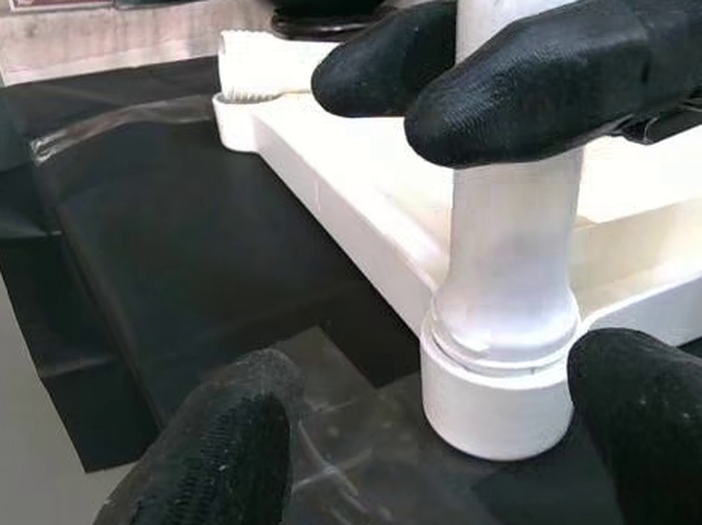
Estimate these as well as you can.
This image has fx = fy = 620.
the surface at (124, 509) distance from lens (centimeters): 6.5
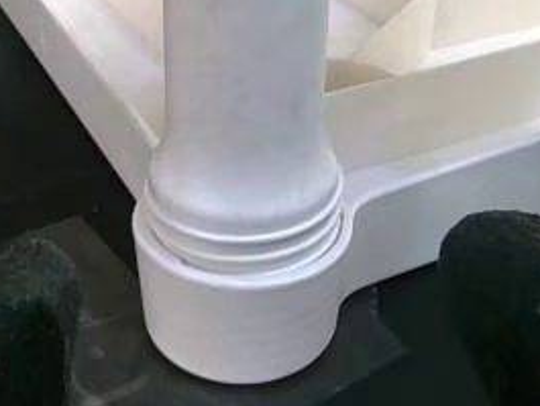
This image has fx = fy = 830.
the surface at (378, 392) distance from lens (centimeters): 21.6
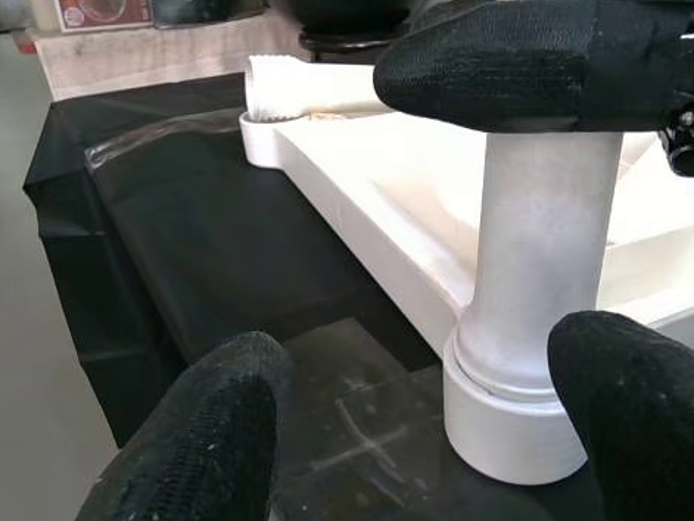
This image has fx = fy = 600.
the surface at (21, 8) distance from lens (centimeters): 124.8
